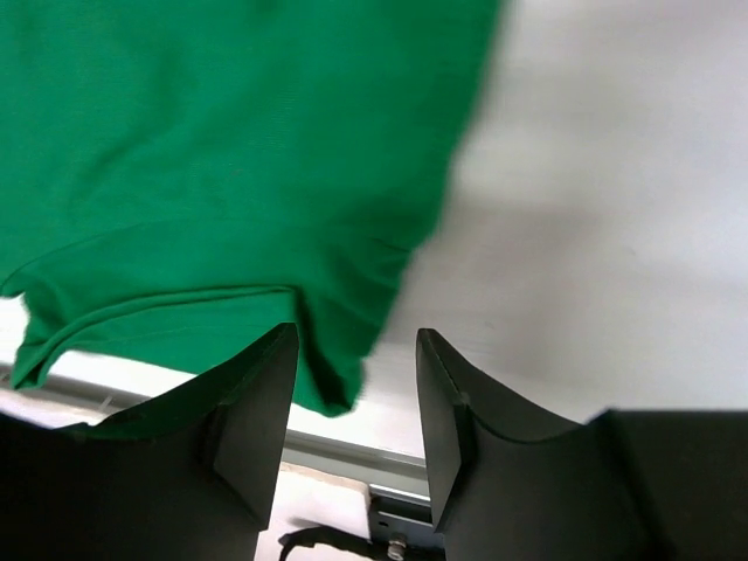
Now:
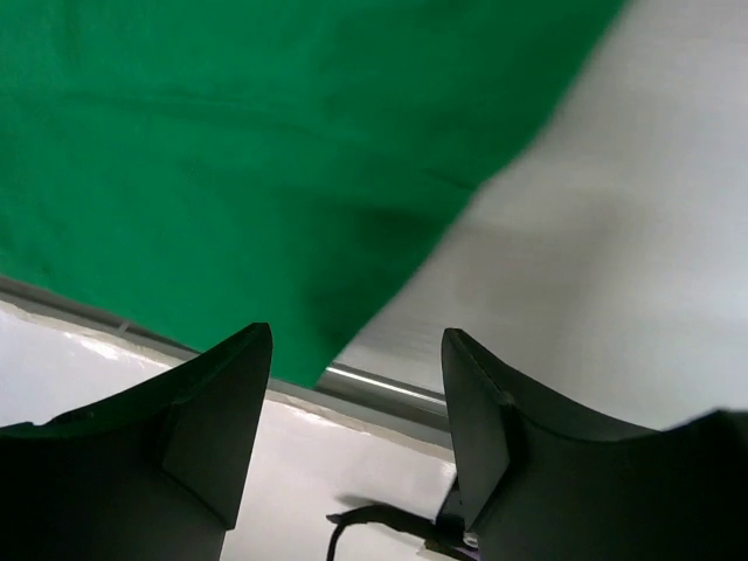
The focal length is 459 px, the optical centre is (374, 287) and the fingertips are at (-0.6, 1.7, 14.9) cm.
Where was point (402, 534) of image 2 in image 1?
[344, 553]
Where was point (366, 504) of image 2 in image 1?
[313, 526]
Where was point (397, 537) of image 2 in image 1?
[340, 554]
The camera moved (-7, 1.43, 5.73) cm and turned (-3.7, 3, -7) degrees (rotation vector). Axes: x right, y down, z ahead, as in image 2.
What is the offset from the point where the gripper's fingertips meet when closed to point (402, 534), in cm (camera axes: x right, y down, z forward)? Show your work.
Same point in image 1: (344, 553)
Lens distortion: small
With the camera's turn undone = (344, 553) rotated by (3.7, -3, 7) degrees = (292, 510)
Shift in x = 292 - 402 = -110 px
Pixels from centre = 292 - 374 = -82 px
Depth = (focal length × move right - pixels from centre × move ahead) / shift = (459 × (-7) - (-82) × 5.73) / (-110) = (-3213 - (-469.86)) / (-110) = -2743.14 / (-110) = 24.9 cm
Right of the camera = (x - centre x) × depth / focal length = (402 - 374) × 24.9 / 459 = 1.5 cm
Down from the camera = (y - centre y) × depth / focal length = (534 - 287) × 24.9 / 459 = 13.4 cm
Offset = (right, down, depth) - fingertips = (1.5, 13.4, 24.9) - (-0.6, 1.7, 14.9) = (2.1, 11.7, 10.0) cm
Between the fingers? no
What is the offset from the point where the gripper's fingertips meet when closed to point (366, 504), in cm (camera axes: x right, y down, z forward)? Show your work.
Same point in image 1: (313, 526)
Lens distortion: small
With the camera's turn undone = (313, 526) rotated by (3.7, -3, 7) degrees = (264, 481)
Shift in x = 264 - 366 = -102 px
Pixels from centre = 264 - 374 = -110 px
Depth = (focal length × move right - pixels from centre × move ahead) / shift = (459 × (-7) - (-110) × 5.73) / (-102) = (-3213 - (-630.3)) / (-102) = -2582.7 / (-102) = 25.3 cm
Right of the camera = (x - centre x) × depth / focal length = (366 - 374) × 25.3 / 459 = -0.4 cm
Down from the camera = (y - centre y) × depth / focal length = (504 - 287) × 25.3 / 459 = 12.0 cm
Offset = (right, down, depth) - fingertips = (-0.4, 12.0, 25.3) - (-0.6, 1.7, 14.9) = (0.2, 10.3, 10.4) cm
Between the fingers? no
